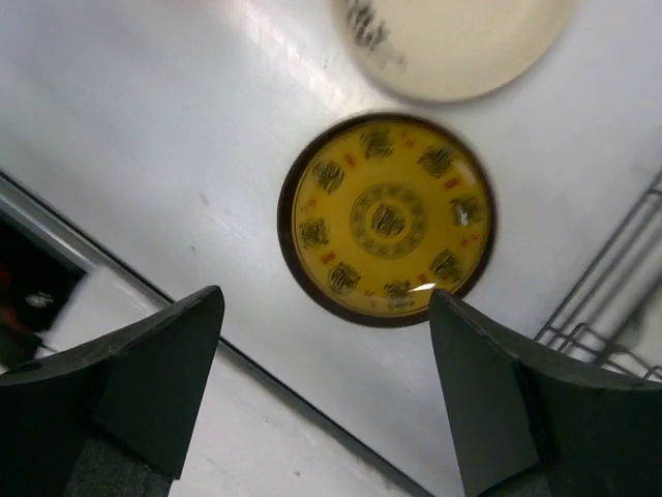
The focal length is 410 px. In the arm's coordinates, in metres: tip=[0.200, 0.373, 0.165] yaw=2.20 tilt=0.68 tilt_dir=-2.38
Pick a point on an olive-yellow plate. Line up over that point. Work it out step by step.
Olive-yellow plate: pixel (385, 220)
Spot straight below the gripper: (357, 231)
Error right in the image ≈ 0.020 m
Error up in the image ≈ 0.009 m
Image right, in the arm's axes = (cos(yaw), sin(yaw)) = (cos(2.20), sin(2.20)) = (-0.589, 0.808)
Image up, in the arm's axes = (-sin(yaw), cos(yaw)) = (-0.808, -0.589)
Move = error right × image right + error up × image up = 0.020 × (-0.589, 0.808) + 0.009 × (-0.808, -0.589) = (-0.019, 0.011) m
New position = tip + move = (0.200, 0.373) + (-0.019, 0.011) = (0.181, 0.384) m
Distance to move = √((-0.019)² + 0.011²) = 0.022 m
Lined up before moving (within 0.02 m)? 0.022 ≥ 0.02, so no
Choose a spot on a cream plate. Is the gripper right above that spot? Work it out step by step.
Cream plate: pixel (455, 41)
Spot straight below the gripper: (357, 231)
Error right in the image ≈ 0.064 m
Error up in the image ≈ 0.127 m
Image right, in the arm's axes = (cos(yaw), sin(yaw)) = (cos(2.20), sin(2.20)) = (-0.589, 0.808)
Image up, in the arm's axes = (-sin(yaw), cos(yaw)) = (-0.808, -0.589)
Move = error right × image right + error up × image up = 0.064 × (-0.589, 0.808) + 0.127 × (-0.808, -0.589) = (-0.140, -0.023) m
New position = tip + move = (0.200, 0.373) + (-0.140, -0.023) = (0.060, 0.350) m
Distance to move = √((-0.140)² + (-0.023)²) = 0.142 m
Lined up (within 0.02 m)? 0.142 ≥ 0.02, so no
